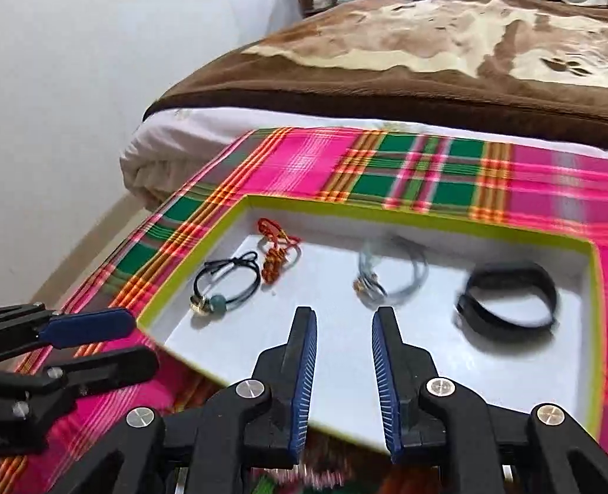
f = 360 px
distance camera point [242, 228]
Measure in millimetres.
Approx. 316mm.
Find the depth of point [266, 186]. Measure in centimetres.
Approx. 37.8cm.
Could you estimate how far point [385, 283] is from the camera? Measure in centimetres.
Approx. 24.3cm.
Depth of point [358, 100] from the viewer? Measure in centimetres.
Approx. 52.3cm.
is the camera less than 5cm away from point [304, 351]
No.
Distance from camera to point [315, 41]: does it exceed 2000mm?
No.
